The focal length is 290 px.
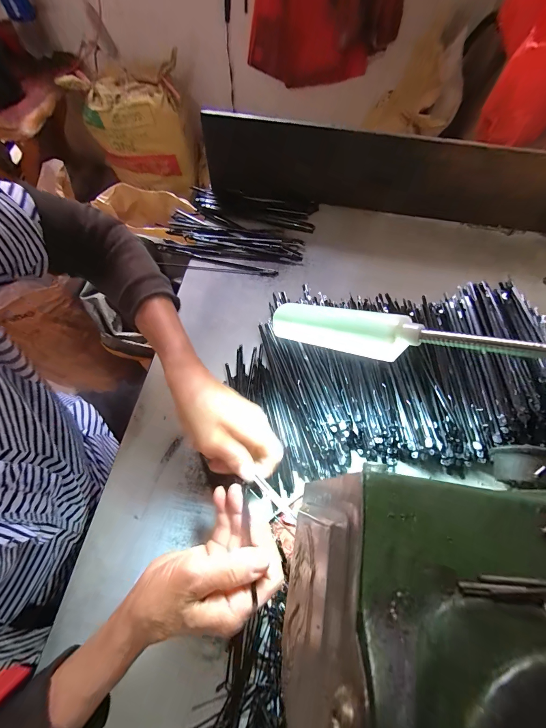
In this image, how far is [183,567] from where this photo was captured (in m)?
0.21

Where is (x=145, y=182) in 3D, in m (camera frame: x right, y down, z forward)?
(-0.571, -0.815, 1.292)

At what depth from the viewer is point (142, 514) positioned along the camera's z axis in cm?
30.4

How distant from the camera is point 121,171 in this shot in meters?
1.27

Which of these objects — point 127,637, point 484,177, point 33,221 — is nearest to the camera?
point 127,637

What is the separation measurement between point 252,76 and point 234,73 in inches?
2.60

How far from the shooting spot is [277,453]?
10.35 inches

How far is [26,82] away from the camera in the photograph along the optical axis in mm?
973

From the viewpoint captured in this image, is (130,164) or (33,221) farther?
(130,164)

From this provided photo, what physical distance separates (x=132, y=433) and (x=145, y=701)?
23.5cm

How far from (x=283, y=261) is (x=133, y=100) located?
1067 mm

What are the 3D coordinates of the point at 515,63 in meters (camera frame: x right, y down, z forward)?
(0.449, -0.556, 0.535)

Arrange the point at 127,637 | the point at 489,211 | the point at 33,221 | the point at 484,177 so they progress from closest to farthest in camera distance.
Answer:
the point at 127,637, the point at 33,221, the point at 484,177, the point at 489,211

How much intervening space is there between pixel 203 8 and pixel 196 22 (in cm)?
5.9

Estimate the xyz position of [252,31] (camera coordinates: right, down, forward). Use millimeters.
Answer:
(-70, -1112, 963)

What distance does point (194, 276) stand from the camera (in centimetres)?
43.1

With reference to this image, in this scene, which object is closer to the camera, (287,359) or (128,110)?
(287,359)

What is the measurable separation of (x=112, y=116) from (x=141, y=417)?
1243 millimetres

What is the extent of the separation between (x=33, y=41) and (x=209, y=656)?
6.225 ft

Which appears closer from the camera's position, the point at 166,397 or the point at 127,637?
the point at 127,637

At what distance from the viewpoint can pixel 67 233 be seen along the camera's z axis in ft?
0.95

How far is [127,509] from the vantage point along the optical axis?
30.8 cm

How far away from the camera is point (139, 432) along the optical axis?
34.2 centimetres
